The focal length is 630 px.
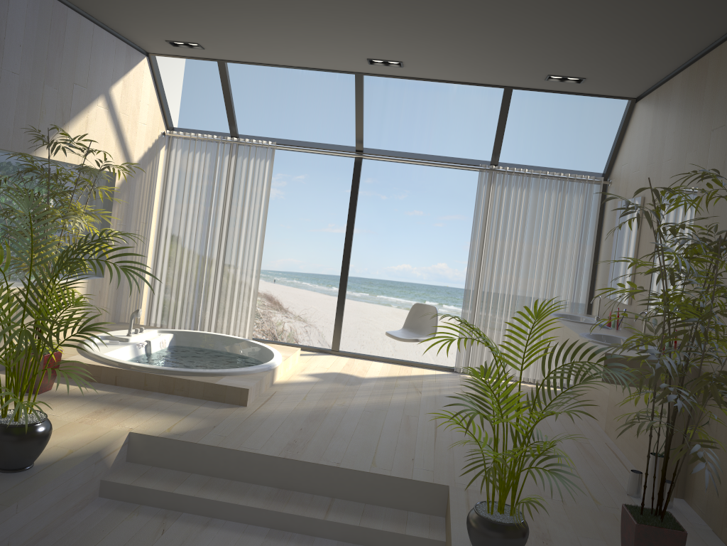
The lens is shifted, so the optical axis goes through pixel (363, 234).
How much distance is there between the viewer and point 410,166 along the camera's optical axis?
16684mm

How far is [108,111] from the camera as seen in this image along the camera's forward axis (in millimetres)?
5504

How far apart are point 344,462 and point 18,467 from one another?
1633 mm

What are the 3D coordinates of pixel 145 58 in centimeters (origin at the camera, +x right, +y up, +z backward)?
(-209, 170, -605)

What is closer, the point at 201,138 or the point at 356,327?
the point at 201,138

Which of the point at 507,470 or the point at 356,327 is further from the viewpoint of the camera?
the point at 356,327

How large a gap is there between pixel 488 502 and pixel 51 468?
2052 millimetres

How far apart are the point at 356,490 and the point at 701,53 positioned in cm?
353

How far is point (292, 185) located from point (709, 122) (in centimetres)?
1320

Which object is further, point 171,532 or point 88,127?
point 88,127

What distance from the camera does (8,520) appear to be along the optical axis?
2601mm

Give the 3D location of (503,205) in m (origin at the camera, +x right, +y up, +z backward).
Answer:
(1.37, 0.30, -6.18)

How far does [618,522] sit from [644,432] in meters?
0.96

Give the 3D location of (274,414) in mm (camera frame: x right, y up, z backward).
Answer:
(-603, -1214, -4254)

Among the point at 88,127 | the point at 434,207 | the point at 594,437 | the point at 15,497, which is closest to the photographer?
the point at 15,497

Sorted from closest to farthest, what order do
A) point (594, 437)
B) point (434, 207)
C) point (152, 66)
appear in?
point (594, 437) → point (152, 66) → point (434, 207)

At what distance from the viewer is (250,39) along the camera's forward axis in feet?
17.0

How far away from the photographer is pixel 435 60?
5126 millimetres

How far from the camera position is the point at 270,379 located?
4.95 metres

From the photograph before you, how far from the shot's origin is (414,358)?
16644mm

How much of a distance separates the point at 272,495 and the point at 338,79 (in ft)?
47.0

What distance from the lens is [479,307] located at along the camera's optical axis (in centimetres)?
623

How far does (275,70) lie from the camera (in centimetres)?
1621
